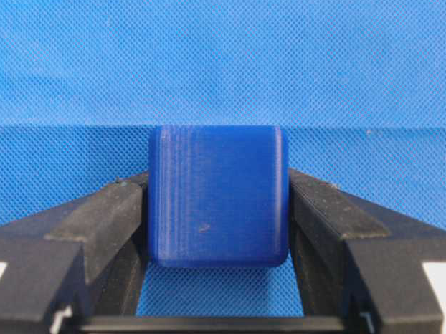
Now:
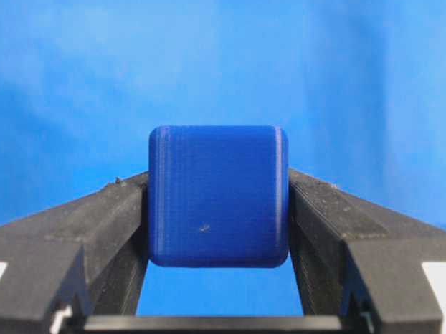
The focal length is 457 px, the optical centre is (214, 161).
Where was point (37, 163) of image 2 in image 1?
out of view
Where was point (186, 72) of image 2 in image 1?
out of view
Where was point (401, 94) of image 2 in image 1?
out of view
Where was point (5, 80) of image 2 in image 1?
out of view
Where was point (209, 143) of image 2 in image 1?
moved
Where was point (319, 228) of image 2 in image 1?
on the gripper
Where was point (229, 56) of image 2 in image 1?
out of view
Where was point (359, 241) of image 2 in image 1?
on the gripper
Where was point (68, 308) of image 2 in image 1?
on the gripper
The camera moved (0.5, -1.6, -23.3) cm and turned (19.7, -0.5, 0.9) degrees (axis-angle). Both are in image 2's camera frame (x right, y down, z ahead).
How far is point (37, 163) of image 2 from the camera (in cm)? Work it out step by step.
Match in image 1: out of view, so can't triangulate
Depth ≈ 42.5 cm
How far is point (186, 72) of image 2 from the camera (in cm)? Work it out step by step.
Match in image 1: out of view, so can't triangulate
Depth ≈ 44.9 cm
